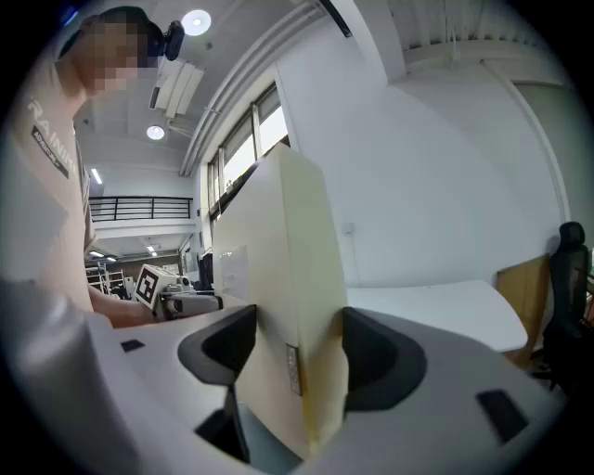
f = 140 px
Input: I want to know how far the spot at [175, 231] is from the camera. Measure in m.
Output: 3.761 m.
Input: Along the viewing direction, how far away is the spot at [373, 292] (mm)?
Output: 868 mm.
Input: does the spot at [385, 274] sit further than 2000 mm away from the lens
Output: No.
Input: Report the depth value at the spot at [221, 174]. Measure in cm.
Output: 333.7 cm.
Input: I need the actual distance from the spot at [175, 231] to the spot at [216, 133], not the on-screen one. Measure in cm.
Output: 329.3 cm.
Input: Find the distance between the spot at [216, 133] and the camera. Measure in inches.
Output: 114.4 in.
